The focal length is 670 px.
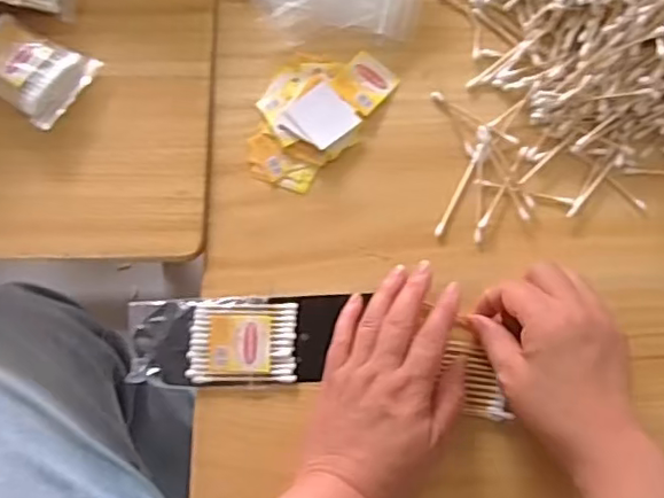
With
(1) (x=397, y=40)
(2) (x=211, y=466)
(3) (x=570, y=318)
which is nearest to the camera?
(3) (x=570, y=318)

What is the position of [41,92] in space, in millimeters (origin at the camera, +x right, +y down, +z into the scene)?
(-212, -115, 487)

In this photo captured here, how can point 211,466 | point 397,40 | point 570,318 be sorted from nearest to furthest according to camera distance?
1. point 570,318
2. point 211,466
3. point 397,40

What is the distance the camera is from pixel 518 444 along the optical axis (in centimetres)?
45.5

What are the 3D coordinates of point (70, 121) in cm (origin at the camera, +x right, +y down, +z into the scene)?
(-19.3, -9.4, 49.1)

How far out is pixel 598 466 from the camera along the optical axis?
37.5cm

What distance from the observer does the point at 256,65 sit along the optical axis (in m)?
0.52

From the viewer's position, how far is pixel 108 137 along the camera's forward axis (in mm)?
495

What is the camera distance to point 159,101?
504mm

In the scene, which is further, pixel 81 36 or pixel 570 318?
pixel 81 36

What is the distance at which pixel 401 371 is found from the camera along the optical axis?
42.6 cm

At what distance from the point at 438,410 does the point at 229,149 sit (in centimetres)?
24.0

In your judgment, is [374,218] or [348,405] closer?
[348,405]

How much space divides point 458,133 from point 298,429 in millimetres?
245

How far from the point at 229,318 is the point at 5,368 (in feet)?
0.58

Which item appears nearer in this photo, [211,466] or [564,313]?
[564,313]

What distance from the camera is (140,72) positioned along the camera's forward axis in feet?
1.67

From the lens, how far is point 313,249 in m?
0.49

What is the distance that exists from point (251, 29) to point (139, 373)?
0.27 metres

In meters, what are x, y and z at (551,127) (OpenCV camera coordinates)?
(0.162, -0.090, 0.499)

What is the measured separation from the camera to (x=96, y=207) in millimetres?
493

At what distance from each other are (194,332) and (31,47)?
0.25m

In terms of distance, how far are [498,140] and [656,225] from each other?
0.434 feet
